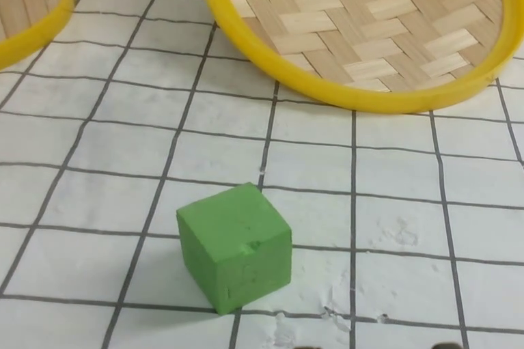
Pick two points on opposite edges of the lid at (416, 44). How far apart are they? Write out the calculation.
Physical size ≈ 18.4 cm
Edge pixels: (233, 44), (520, 44)
Size in pixels = 520 - 233 = 287 px
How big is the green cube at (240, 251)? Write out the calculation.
Physical size ≈ 4.7 cm
Edge pixels: (212, 195), (263, 295)
Size in pixels = √((263 - 212)² + (295 - 195)²) = 112 px
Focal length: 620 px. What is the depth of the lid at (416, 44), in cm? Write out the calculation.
Distance from the camera = focal length × physical size / size in pixels = 620 × 18.4 / 287 = 39.7 cm
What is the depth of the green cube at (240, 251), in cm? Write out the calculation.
Distance from the camera = focal length × physical size / size in pixels = 620 × 4.7 / 112 = 26.0 cm
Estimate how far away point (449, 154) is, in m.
0.350
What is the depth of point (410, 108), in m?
0.372
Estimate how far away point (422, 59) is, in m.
0.406
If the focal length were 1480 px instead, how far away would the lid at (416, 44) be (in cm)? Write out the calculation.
Distance from the camera = focal length × physical size / size in pixels = 1480 × 18.4 / 287 = 94.9 cm
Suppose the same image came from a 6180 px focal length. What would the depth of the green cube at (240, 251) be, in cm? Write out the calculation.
Distance from the camera = focal length × physical size / size in pixels = 6180 × 4.7 / 112 = 259.3 cm
